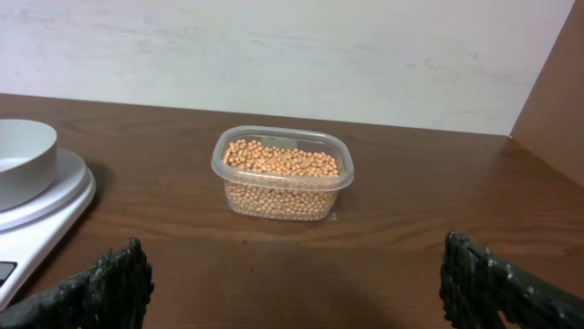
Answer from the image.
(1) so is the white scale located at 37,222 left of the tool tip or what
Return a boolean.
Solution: True
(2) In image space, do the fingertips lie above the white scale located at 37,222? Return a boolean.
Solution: False
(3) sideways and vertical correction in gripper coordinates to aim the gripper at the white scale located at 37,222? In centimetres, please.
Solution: left 23.8 and down 9.5
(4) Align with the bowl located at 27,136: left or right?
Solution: left
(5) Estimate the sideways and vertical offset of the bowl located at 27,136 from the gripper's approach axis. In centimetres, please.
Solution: left 28.1 and down 3.3
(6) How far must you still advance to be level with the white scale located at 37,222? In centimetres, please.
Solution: 15.5
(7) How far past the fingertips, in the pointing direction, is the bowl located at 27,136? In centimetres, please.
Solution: 22.3
